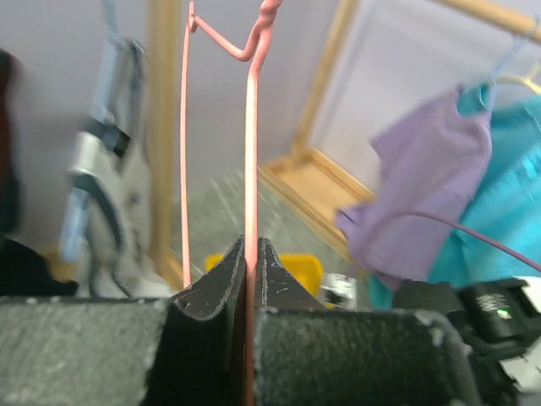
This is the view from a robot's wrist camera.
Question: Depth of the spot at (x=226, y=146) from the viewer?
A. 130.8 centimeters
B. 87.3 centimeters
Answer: B.

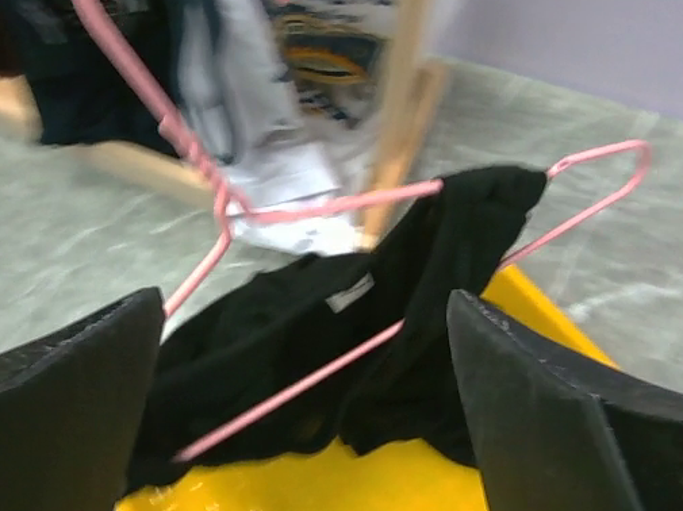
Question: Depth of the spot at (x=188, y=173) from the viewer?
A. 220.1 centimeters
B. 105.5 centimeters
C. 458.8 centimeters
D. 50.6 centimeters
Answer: D.

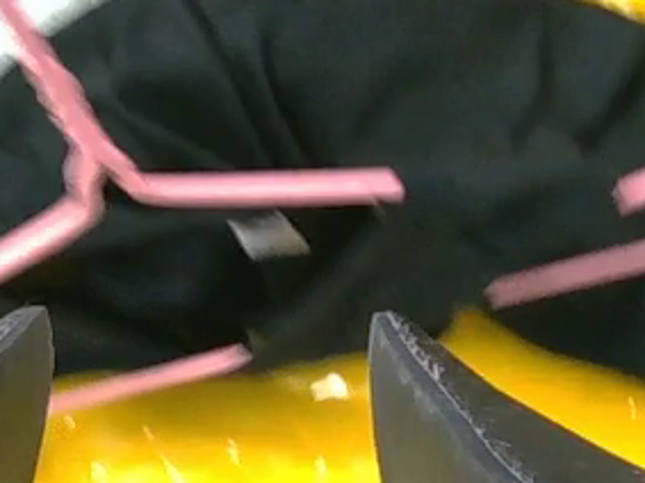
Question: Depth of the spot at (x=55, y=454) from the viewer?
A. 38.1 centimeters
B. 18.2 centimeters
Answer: A.

